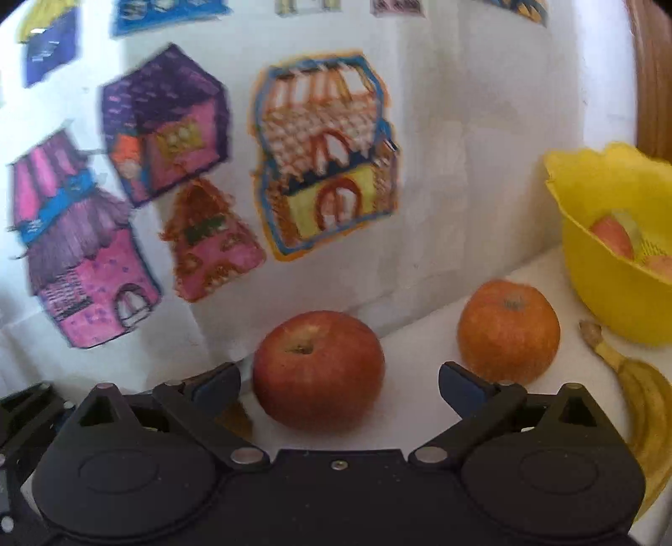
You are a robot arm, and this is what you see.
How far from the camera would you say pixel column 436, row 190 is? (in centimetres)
Approx. 19.0 cm
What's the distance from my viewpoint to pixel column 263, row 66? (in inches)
Approx. 4.5 in
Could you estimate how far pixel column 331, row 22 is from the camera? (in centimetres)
Approx. 11.3 cm
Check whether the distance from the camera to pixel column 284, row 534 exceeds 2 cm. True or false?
True
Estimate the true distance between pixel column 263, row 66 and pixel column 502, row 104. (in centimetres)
Approx. 17.4 cm
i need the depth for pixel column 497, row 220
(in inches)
Approx. 9.1 in
